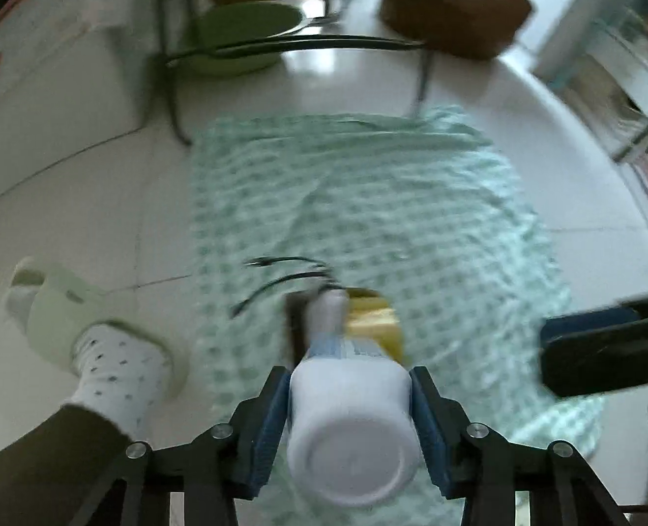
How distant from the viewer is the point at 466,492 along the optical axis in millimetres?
56

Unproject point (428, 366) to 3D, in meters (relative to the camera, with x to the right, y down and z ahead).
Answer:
(0.132, 0.130, 0.352)

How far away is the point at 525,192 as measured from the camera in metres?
0.499

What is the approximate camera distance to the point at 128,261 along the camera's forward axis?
1.264 ft

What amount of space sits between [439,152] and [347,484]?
0.565 m

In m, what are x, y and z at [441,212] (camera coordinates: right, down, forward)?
(0.188, -0.086, 0.463)

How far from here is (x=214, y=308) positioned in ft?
1.202

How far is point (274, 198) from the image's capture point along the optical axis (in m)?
0.439

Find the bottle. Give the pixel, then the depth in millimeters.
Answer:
[350,434], 77 millimeters

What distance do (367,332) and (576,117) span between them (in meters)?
1.343

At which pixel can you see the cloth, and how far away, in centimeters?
(373, 199), 45.6 centimeters

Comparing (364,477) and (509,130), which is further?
(509,130)

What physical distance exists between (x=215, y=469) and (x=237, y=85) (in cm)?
70.9

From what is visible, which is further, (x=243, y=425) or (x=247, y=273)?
(x=247, y=273)

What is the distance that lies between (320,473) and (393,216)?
1.338 ft

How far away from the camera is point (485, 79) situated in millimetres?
739

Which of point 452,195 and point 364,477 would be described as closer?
point 364,477

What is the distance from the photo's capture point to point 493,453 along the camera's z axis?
0.060m

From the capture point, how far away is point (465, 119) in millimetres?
573
